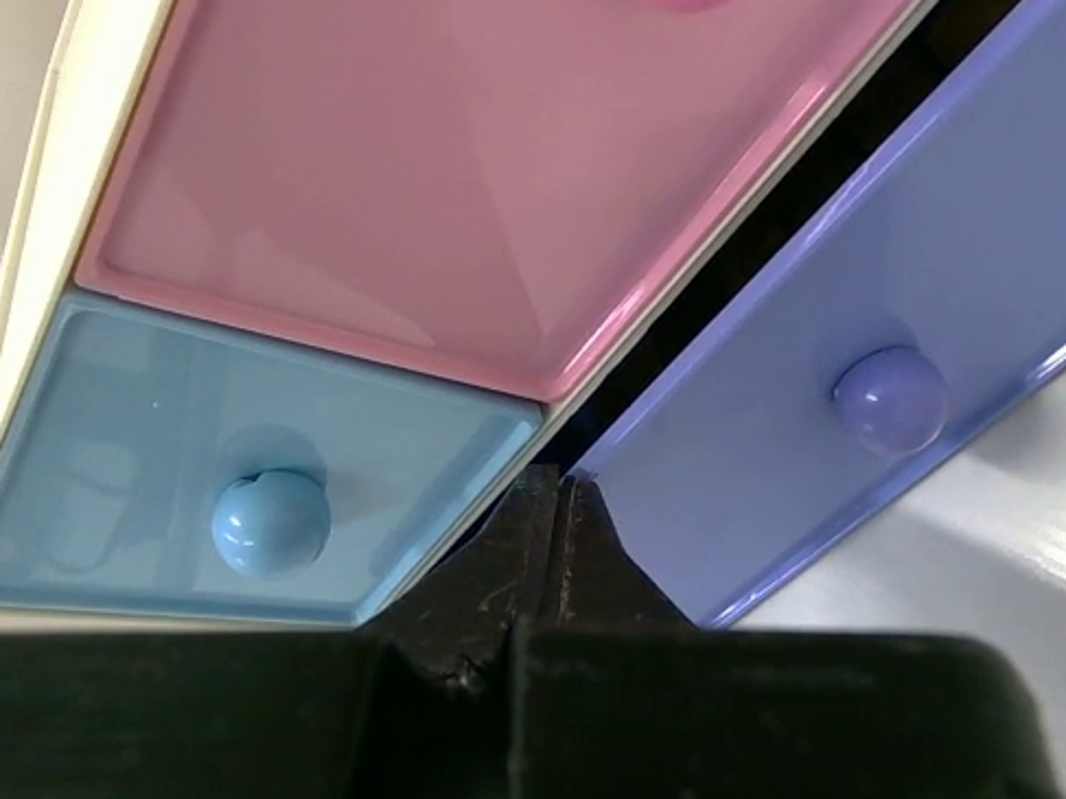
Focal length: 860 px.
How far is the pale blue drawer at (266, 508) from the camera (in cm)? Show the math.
Real size ≈ 7.3 cm
Edges: (5, 444), (432, 549)
Apparent size = sqrt((432 - 5)^2 + (549 - 444)^2) = 440 px
Distance = focal length * real size / apparent size = 860 * 7.3 / 440 = 14.3 cm
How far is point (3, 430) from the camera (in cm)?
12.1
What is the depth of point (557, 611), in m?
0.085
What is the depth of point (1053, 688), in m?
0.156
